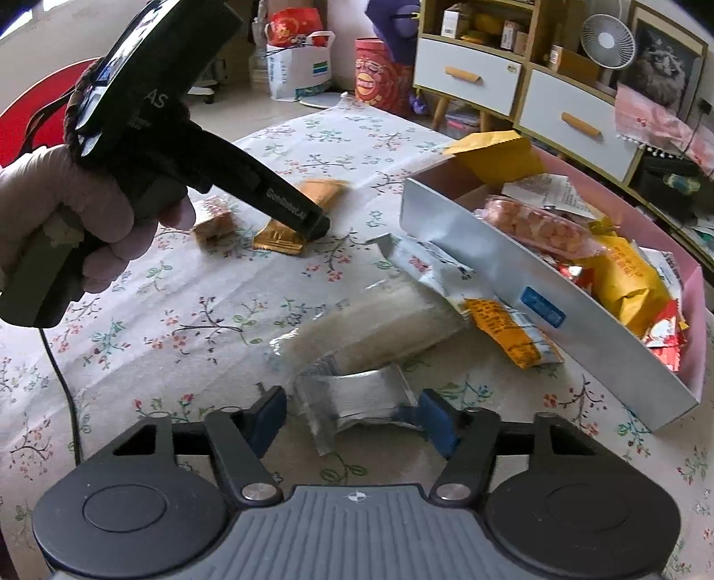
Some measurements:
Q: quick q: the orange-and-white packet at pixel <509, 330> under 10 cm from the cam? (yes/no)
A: no
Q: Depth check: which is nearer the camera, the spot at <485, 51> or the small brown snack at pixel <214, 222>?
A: small brown snack at pixel <214, 222>
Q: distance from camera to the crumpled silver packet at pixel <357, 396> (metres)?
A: 0.141
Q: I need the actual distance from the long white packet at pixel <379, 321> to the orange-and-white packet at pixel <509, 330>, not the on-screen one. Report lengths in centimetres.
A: 6.8
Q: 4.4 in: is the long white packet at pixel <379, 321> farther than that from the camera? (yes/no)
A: yes
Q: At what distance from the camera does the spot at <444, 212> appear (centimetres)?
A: 20.7
